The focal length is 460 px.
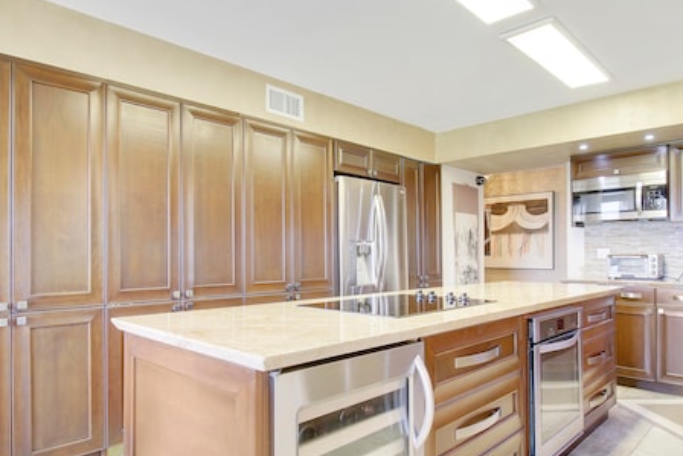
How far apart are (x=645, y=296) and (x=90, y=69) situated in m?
4.47

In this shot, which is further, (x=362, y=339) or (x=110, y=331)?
(x=110, y=331)

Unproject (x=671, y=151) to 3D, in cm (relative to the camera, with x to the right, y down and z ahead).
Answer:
(291, -66, 411)

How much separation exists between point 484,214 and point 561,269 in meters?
1.19

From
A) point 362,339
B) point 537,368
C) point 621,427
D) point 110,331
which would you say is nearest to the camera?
point 362,339

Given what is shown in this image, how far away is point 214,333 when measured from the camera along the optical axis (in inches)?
52.4

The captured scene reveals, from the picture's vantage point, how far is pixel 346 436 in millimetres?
1221

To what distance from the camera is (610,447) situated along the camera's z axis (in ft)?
8.78

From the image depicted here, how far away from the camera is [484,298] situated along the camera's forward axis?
2.38m

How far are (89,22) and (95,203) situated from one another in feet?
3.37

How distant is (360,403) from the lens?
1260mm

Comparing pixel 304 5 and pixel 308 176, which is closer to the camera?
pixel 304 5

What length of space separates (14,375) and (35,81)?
1.50 metres

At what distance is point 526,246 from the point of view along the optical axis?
604 centimetres

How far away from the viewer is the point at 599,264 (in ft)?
15.6

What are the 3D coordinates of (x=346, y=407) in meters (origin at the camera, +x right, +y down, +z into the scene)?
(0.01, 0.50, 1.22)

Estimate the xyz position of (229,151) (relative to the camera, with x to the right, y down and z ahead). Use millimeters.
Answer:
(-775, -517, 3185)

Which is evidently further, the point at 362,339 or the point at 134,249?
the point at 134,249

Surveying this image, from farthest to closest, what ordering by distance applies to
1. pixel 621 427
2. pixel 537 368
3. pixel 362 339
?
pixel 621 427 → pixel 537 368 → pixel 362 339

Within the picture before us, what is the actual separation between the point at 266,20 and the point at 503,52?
1.59m

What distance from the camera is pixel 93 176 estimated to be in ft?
8.33

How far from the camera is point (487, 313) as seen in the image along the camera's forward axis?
1763 mm

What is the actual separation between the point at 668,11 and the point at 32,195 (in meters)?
3.59
